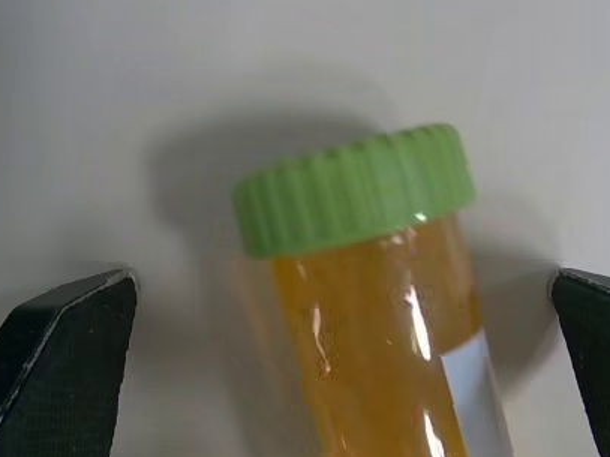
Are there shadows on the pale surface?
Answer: Yes, soft shadows fall on the pale surface.
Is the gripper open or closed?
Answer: The gripper is open, with its two dark fingers apart at the left and right edges.
How wide is the green cap seen at x=354, y=191, for grasping purposes, in centimetres?
Answer: 1.3 cm
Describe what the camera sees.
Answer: A container with a ridged green cap and an amber-orange body lies at a slant on a plain pale surface, with part of a white label showing on its side. Dark gripper fingers show at the left and right edges, and the bottom of the container is cut off by the frame.
